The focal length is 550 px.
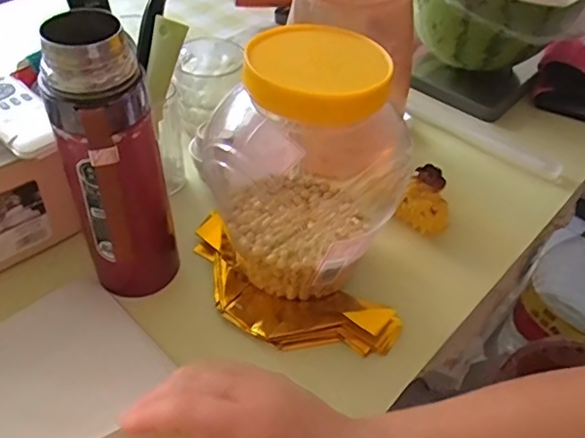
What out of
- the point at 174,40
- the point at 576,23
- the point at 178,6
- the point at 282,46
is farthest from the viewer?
the point at 178,6

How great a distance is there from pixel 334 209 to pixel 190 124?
196mm

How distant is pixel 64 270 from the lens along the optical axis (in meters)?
0.457

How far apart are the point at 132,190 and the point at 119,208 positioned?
1.5 centimetres

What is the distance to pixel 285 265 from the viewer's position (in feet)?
1.317

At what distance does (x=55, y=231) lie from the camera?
0.469m

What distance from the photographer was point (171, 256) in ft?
1.517

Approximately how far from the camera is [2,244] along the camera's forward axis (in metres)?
0.447

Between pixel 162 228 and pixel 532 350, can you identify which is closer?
pixel 162 228

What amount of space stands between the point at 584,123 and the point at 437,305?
0.347m

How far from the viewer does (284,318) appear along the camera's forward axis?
0.446m

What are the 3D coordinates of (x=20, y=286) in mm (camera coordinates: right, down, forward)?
(-222, 55, 447)

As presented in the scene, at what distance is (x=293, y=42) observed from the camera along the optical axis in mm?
359

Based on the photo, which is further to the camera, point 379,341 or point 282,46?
point 379,341

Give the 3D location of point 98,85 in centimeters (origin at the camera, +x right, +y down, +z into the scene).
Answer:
(-11.5, -7.9, 32.4)

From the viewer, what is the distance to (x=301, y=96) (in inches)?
12.84

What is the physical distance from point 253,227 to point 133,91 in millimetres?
140

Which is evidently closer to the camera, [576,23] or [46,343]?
[46,343]

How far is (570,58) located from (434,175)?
13.21 inches

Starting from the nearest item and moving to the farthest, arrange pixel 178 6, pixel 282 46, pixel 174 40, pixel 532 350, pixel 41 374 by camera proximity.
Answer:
pixel 282 46, pixel 41 374, pixel 174 40, pixel 532 350, pixel 178 6

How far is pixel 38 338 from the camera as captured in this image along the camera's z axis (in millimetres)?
415

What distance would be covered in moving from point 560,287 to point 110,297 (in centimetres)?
76.9

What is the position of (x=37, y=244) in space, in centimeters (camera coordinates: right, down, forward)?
(-21.9, 2.2, 46.9)
